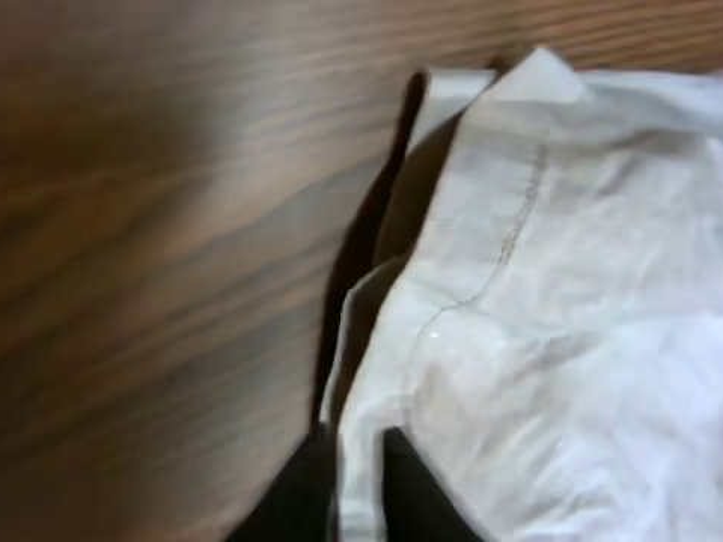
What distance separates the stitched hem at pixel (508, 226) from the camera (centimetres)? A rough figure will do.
The photo places the stitched hem at pixel (508, 226) at a depth of 18 centimeters.
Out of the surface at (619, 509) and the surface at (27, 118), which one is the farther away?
Looking at the surface at (619, 509) and the surface at (27, 118), the one further back is the surface at (619, 509).
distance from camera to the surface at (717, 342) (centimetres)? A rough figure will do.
The surface at (717, 342) lies at roughly 24 centimeters from the camera.
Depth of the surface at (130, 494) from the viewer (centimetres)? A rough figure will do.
Along the camera's viewing axis, the surface at (130, 494) is 17 centimeters out.
